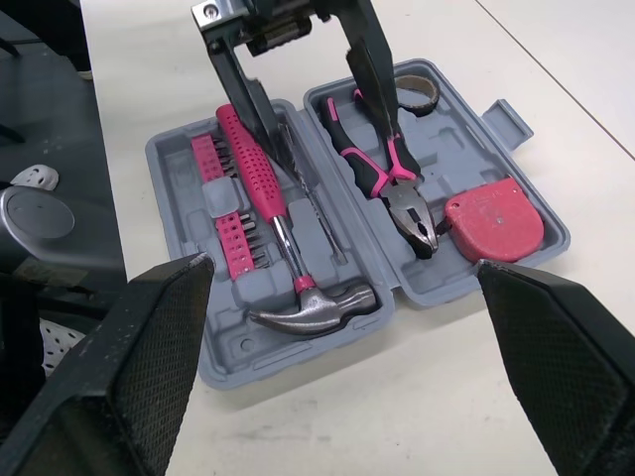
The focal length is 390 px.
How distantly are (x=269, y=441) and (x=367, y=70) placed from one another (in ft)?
0.704

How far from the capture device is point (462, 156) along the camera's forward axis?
296mm

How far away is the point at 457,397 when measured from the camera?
0.745 feet

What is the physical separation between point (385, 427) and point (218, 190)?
18.7cm

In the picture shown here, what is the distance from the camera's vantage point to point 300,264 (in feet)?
0.821

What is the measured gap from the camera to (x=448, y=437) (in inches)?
8.57

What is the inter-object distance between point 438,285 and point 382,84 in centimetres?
12.8

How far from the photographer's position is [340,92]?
0.319 metres

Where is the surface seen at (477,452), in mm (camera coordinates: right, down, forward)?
(91, 116, 214)

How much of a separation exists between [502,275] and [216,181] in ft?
0.739

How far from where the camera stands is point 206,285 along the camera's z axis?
0.326 ft

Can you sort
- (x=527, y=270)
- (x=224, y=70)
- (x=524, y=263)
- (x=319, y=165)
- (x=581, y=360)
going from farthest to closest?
1. (x=319, y=165)
2. (x=524, y=263)
3. (x=224, y=70)
4. (x=527, y=270)
5. (x=581, y=360)

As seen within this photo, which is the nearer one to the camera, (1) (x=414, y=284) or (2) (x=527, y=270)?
(2) (x=527, y=270)

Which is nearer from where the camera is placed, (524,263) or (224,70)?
(224,70)

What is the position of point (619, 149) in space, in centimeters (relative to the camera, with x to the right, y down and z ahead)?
(25.4, -7.8, 31.7)

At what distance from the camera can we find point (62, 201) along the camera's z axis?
1.258ft

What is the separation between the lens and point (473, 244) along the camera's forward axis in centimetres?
24.9

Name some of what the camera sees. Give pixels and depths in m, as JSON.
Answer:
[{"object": "pliers", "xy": [409, 206], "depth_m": 0.267}, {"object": "tape roll", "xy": [417, 94], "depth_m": 0.327}]
